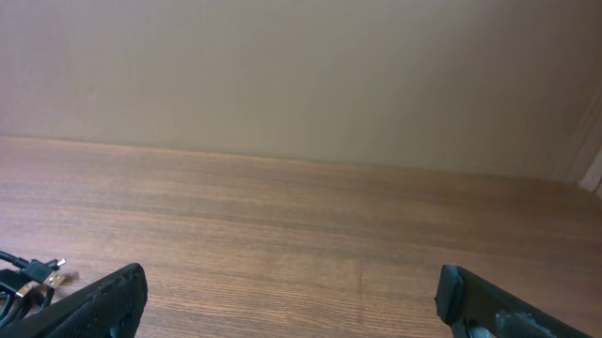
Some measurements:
pixel [213, 130] rearward offset from pixel [418, 222]:
6.9 inches
pixel [349, 23] rearward offset from pixel [221, 299]:
8.4 inches
pixel [354, 133] rearward offset from pixel [416, 297]:
11.2 inches
pixel [368, 324] camera distance:
11.6 inches
Distance (pixel [416, 297], pixel [213, 130]):
19.0 inches
